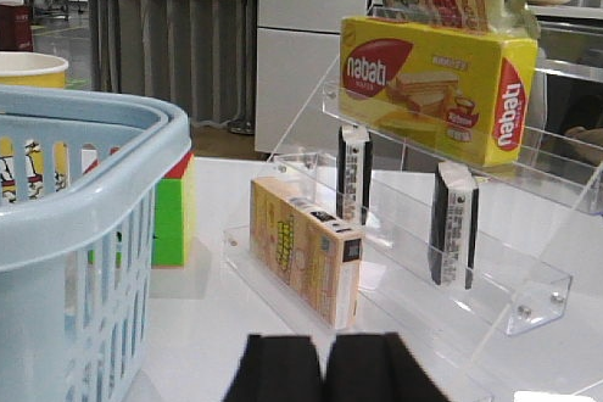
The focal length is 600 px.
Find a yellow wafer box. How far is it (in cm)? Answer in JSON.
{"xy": [445, 88], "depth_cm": 46.1}
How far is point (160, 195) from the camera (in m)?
0.54
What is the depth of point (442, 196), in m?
0.40
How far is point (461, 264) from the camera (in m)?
0.40
